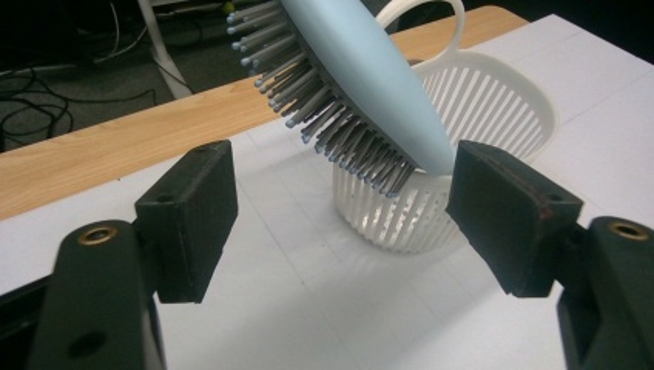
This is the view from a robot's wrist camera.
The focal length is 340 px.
Input: Check which of the point at (x=8, y=239) and the point at (x=565, y=270) is farther from the camera.
Output: Measured from the camera, the farther of the point at (x=8, y=239) and the point at (x=565, y=270) is the point at (x=8, y=239).
Input: From the point at (x=8, y=239), how far is the point at (x=485, y=349)? No need to be exact.
Output: Between the point at (x=8, y=239) and the point at (x=485, y=349), the distance is 0.32 meters.
Input: Depth reading at the point at (x=309, y=170)? No need to be exact.
Output: The distance from the camera to the point at (x=309, y=170) is 0.28 meters.
Input: How far is the point at (x=485, y=349) from where the picture was taken? No need to be exact.
Output: The point at (x=485, y=349) lies at roughly 0.21 meters from the camera.
